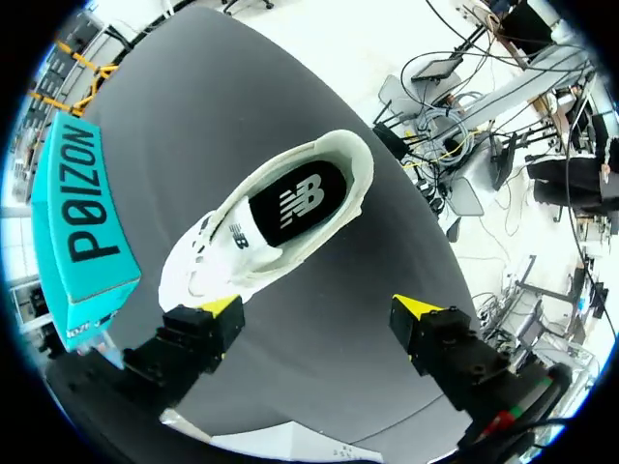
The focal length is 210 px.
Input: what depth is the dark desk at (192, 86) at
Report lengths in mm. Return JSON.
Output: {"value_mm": 231}
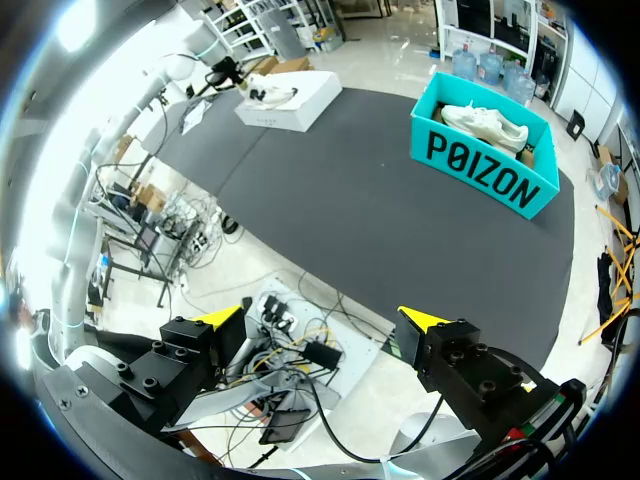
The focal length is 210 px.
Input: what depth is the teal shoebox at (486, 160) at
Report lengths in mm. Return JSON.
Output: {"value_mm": 347}
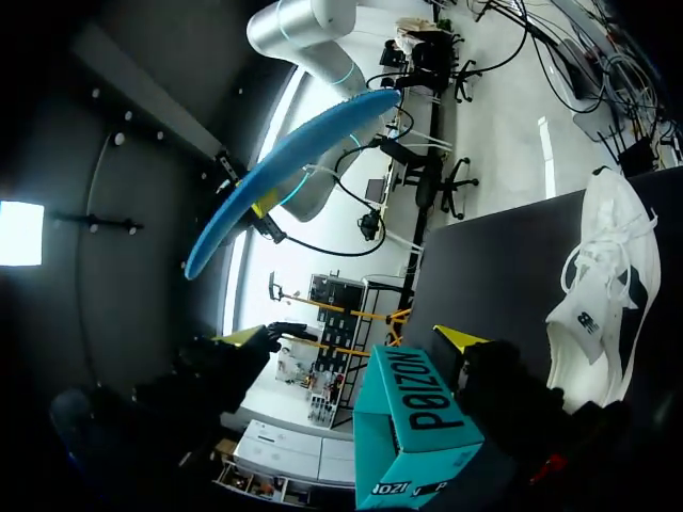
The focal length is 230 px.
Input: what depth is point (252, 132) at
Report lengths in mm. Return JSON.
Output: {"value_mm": 3014}
